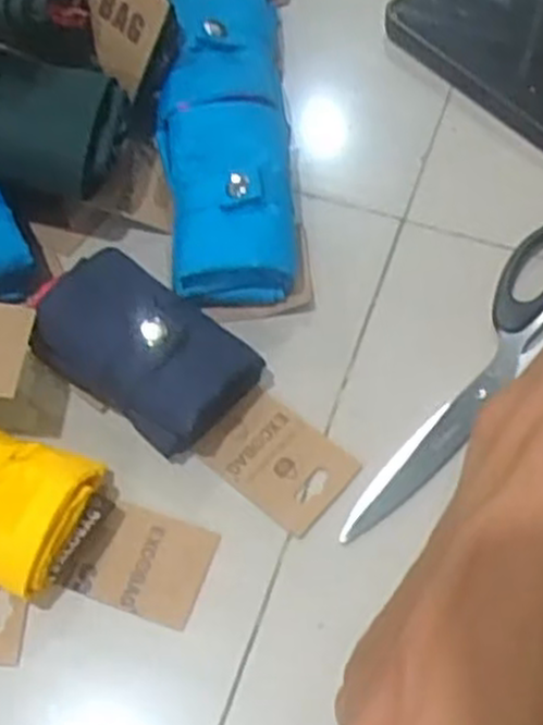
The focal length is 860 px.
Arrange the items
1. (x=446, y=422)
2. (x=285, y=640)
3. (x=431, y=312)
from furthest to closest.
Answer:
(x=431, y=312)
(x=446, y=422)
(x=285, y=640)

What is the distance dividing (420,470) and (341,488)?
0.117 feet

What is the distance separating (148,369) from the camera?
1.231 feet

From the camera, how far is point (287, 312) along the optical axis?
1.386 ft

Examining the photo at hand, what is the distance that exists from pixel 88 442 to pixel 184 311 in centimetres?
7.4

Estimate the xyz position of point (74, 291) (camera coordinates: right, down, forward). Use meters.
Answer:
(-0.086, -0.030, 0.385)

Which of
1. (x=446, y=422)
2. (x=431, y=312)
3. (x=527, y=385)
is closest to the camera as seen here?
(x=527, y=385)

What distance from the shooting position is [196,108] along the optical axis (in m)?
0.436

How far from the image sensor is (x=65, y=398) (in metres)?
0.405

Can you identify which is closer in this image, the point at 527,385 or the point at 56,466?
the point at 527,385

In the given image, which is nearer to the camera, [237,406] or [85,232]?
[237,406]

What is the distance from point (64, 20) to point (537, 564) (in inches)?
13.71

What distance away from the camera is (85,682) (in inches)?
13.41

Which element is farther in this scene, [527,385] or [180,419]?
[180,419]

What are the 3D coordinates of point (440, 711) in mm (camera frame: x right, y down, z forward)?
(42, 87, 205)

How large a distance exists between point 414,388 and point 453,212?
0.104 meters

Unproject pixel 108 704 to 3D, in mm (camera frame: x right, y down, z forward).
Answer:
(-67, 139, 336)

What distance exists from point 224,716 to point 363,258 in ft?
0.787

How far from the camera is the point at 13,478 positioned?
1.169 ft

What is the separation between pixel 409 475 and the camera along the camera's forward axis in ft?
1.222

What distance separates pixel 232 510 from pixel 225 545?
1.7 cm

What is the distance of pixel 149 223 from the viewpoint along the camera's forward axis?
1.469 ft

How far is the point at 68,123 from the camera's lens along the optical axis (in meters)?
0.424
